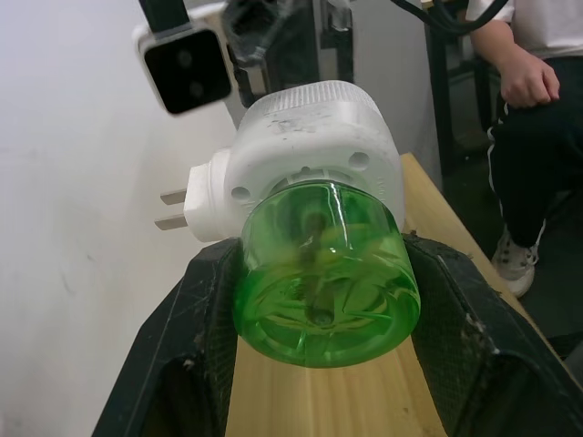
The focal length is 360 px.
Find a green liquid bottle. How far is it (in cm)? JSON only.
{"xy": [326, 298], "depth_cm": 7.9}
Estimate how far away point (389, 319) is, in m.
0.079
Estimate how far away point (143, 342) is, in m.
0.062
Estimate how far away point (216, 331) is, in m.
0.065
